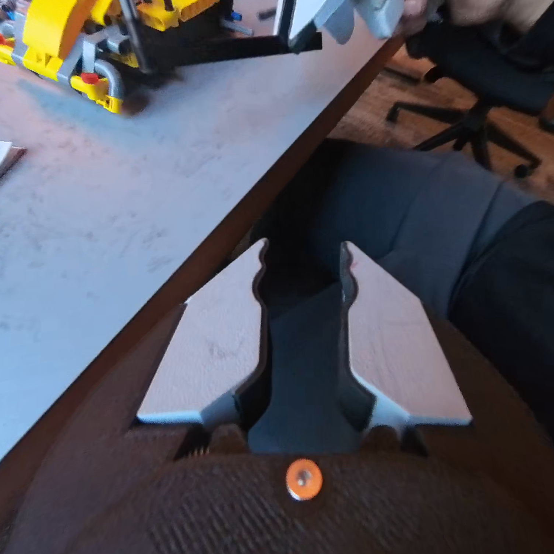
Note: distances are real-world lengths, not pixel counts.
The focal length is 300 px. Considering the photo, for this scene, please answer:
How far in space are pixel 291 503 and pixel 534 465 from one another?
1.78 inches

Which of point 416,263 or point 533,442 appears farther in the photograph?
point 416,263

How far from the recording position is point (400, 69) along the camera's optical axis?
149.7 centimetres

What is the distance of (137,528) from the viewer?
0.156 ft

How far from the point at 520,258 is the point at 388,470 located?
19.2 cm

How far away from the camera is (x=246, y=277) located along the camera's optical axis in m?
0.107

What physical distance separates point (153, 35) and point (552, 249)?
11.10 inches

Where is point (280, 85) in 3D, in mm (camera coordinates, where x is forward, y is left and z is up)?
(217, -4, 141)

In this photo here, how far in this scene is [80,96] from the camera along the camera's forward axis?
198 mm

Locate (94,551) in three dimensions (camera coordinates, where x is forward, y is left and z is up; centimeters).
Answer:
(4.6, 2.5, -3.9)

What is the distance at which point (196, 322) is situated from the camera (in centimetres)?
8.9

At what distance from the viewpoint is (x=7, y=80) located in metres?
0.201

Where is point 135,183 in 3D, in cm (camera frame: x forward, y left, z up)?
(16.4, 7.3, 5.0)

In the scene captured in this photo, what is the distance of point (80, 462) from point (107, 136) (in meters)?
0.177

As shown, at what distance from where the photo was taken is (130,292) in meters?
0.134

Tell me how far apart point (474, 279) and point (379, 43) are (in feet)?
0.746

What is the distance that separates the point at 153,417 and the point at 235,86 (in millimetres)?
221

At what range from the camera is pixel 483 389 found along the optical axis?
64 millimetres

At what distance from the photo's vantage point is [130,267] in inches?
5.51
